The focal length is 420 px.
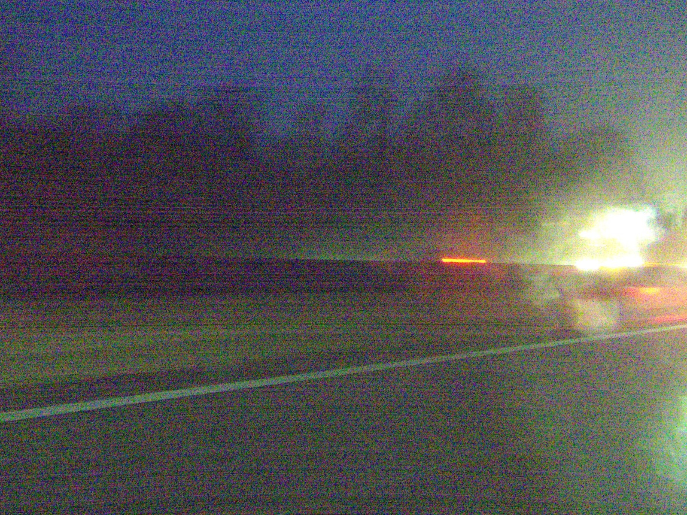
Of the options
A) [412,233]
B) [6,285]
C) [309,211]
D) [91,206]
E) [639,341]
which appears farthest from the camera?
[412,233]

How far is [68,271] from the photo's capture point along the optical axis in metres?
6.47

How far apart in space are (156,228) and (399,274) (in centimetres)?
2684

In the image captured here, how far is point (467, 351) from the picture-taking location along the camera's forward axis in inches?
281

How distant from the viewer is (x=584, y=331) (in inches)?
368

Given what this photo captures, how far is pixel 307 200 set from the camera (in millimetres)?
39307

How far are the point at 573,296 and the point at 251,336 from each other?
28.4 feet

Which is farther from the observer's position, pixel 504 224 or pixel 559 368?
pixel 504 224

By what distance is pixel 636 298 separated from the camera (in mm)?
12615

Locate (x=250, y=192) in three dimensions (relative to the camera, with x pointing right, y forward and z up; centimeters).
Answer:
(-783, 3556, 531)

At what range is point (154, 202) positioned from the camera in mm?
32354

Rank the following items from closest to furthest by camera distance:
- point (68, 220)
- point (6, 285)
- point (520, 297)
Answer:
point (6, 285) → point (520, 297) → point (68, 220)

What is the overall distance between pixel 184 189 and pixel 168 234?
11.5 feet

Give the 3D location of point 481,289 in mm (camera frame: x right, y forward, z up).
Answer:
(2980, 9179, -666)

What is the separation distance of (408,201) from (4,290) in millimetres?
52612

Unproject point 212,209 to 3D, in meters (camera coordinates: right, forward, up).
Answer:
(-10.70, 34.29, 3.78)

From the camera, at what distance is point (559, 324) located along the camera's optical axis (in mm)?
10307

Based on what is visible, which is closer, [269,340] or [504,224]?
[269,340]

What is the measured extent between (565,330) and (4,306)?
1047cm

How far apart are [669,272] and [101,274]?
65.7ft

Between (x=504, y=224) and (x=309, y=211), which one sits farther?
(x=504, y=224)

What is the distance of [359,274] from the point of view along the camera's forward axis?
9464 millimetres

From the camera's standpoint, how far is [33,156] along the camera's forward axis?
27100 millimetres
